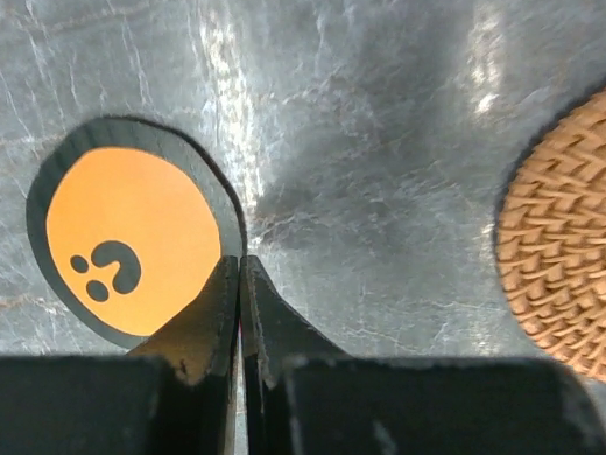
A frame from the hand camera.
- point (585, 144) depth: 12.9 cm
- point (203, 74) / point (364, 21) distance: 4.7 cm
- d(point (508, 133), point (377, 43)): 4.1 cm
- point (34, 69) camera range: 14.9 cm
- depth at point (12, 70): 15.1 cm
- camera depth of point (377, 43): 13.0 cm
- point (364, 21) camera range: 12.8 cm
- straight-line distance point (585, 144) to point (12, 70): 16.6 cm
